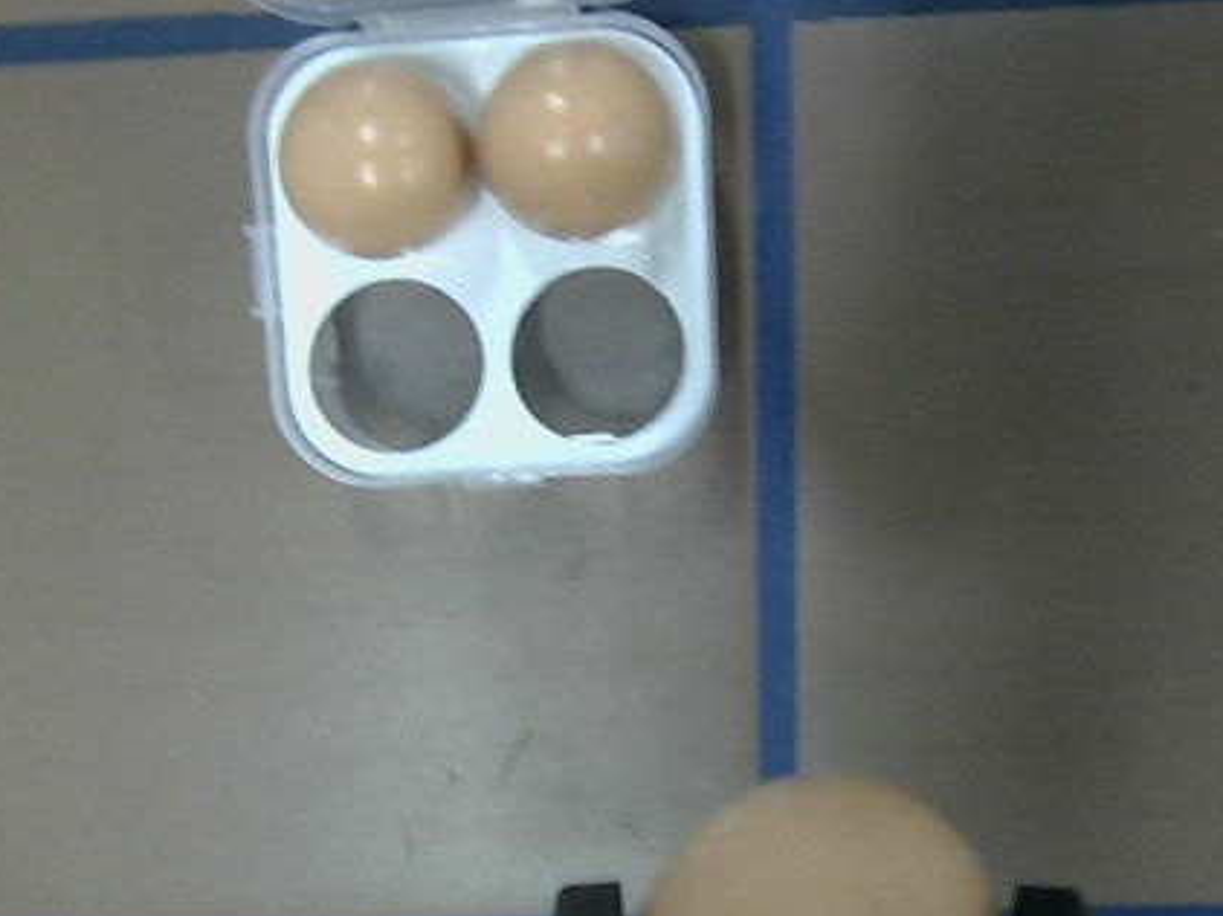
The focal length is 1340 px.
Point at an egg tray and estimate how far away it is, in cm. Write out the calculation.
Pixel: (488, 268)
Opposite edges: (256, 259), (711, 242)
Span in pixels = sqrt((711 - 256)**2 + (259 - 242)**2) = 455 px
Actual span ~ 11.0 cm
Depth = focal length * actual span / span in pixels = 1340 * 11.0 / 455 = 32.4 cm
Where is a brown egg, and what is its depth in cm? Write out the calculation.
Pixel: (578, 137)
Opposite edges: (578, 44), (578, 236)
Span in pixels = 236 - 44 = 192 px
Actual span ~ 4.0 cm
Depth = focal length * actual span / span in pixels = 1340 * 4.0 / 192 = 27.9 cm
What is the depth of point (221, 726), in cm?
36.0
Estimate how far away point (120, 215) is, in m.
0.340
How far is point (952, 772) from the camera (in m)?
0.353
